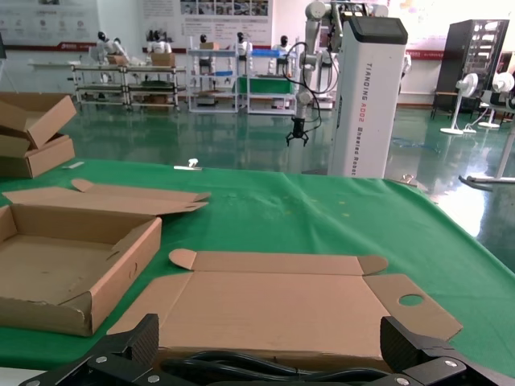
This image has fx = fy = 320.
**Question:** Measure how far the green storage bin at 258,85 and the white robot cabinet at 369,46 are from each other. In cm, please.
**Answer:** 370.3 cm

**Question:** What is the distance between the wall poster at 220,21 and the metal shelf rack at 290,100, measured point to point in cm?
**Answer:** 192.4 cm

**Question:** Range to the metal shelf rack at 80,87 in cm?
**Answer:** 569.1 cm

